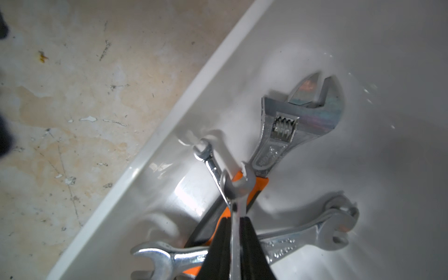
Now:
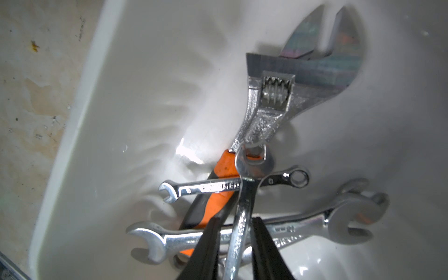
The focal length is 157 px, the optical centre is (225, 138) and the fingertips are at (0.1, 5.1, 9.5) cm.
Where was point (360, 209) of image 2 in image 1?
[341, 221]
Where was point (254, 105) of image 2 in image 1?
[266, 136]
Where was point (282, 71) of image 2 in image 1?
[290, 113]
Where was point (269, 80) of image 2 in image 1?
[279, 118]
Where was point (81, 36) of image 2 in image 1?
[102, 56]
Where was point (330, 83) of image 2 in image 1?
[322, 125]
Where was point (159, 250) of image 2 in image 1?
[166, 270]
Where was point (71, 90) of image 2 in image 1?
[78, 104]
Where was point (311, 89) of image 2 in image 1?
[309, 128]
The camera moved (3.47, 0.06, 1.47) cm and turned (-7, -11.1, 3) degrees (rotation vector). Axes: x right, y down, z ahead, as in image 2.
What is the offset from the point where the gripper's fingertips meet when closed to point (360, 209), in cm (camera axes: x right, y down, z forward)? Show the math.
Same point in image 1: (341, 221)
Lens distortion: small
Without the rotation = (341, 221) rotated by (7, 11.1, -3) degrees = (392, 203)
Disparity in x = 392 - 360 = 32 px
Pixels from centre = 392 - 225 = 167 px
Depth = (focal length * move right - pixels from centre * move ahead) / disparity = (157 * 3.47 - 167 * 1.47) / 32 = (544.79 - 245.49) / 32 = 299.3 / 32 = 9.4 cm
Right of the camera ≈ 8.0 cm
Down from the camera ≈ 4.0 cm
Offset = (right, down, depth) - fingertips = (8.0, 4.0, 9.4) - (0.1, 5.1, 9.5) = (7.9, -1.1, -0.1) cm
If I closed now, would that point be between the fingertips? no
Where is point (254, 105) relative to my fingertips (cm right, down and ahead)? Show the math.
Same point in image 1: (266, 136)
Lens distortion: small
Without the rotation = (266, 136) rotated by (7, 11.1, -3) degrees = (301, 113)
Disparity in x = 301 - 254 = 47 px
Pixels from centre = 301 - 225 = 76 px
Depth = (focal length * move right - pixels from centre * move ahead) / disparity = (157 * 3.47 - 76 * 1.47) / 47 = (544.79 - 111.72) / 47 = 433.07 / 47 = 9.2 cm
Right of the camera = (x - centre x) * depth / focal length = (254 - 225) * 9.2 / 157 = 1.7 cm
Down from the camera = (y - centre y) * depth / focal length = (105 - 138) * 9.2 / 157 = -1.9 cm
Offset = (right, down, depth) - fingertips = (1.7, -1.9, 9.2) - (0.1, 5.1, 9.5) = (1.6, -7.0, -0.3) cm
If I closed now, would that point be between the fingertips? no
